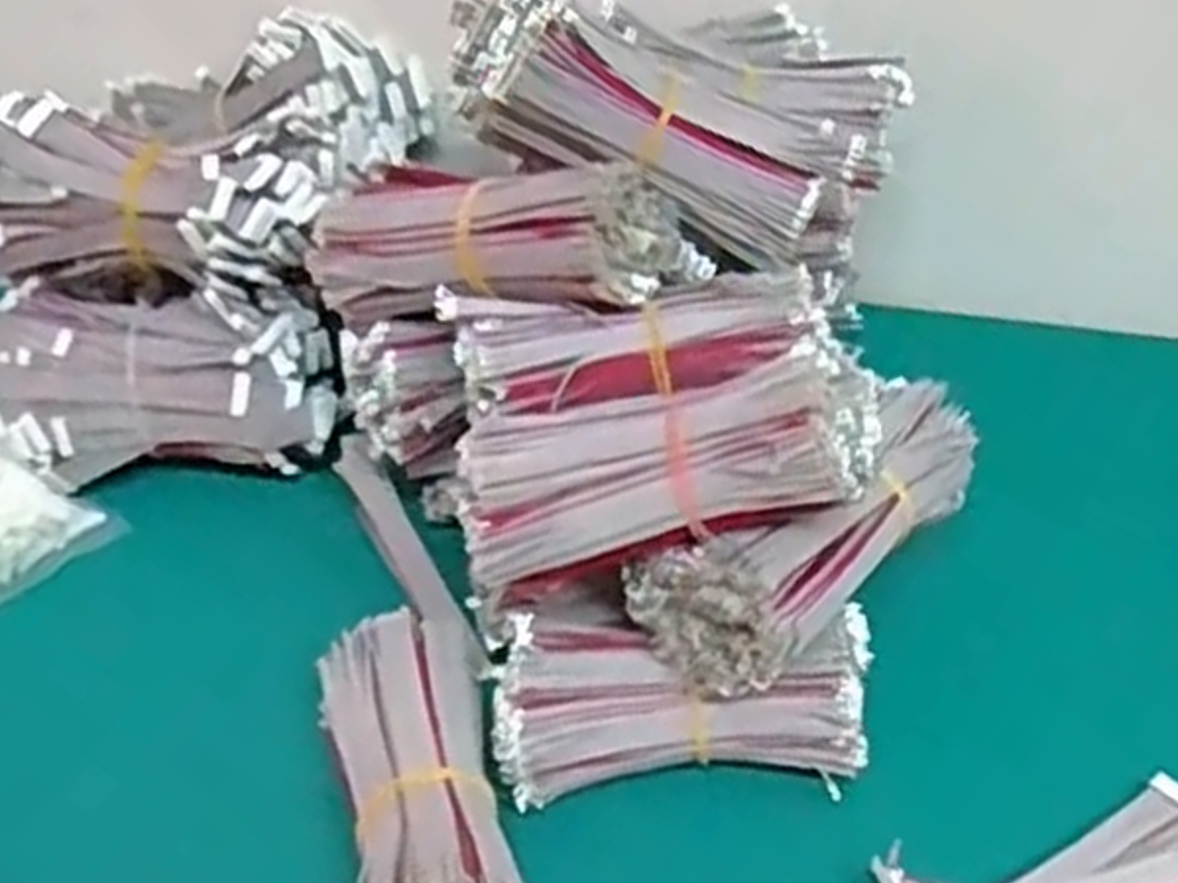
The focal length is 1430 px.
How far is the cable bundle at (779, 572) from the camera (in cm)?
37.7
